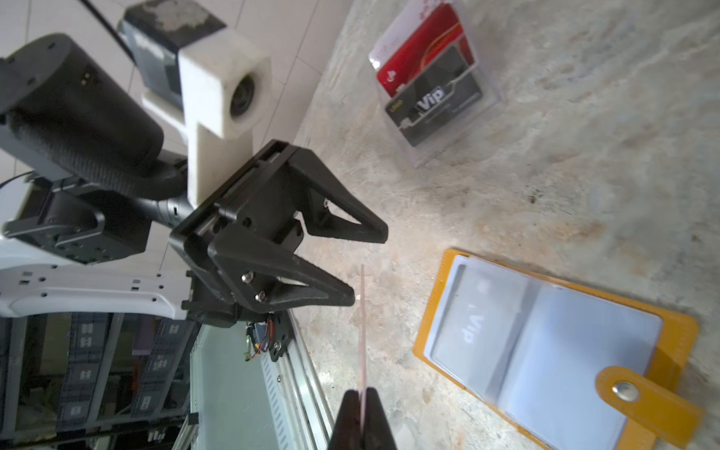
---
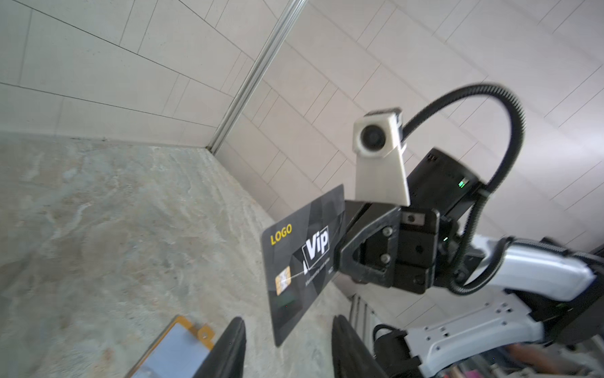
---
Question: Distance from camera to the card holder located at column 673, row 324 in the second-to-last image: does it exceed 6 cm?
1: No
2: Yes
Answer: 2: Yes

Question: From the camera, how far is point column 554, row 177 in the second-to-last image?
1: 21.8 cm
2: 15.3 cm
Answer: 1: 21.8 cm

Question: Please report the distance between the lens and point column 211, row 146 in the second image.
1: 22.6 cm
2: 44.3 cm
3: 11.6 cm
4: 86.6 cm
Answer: 4: 86.6 cm

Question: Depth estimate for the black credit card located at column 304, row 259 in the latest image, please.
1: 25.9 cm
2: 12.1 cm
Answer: 2: 12.1 cm

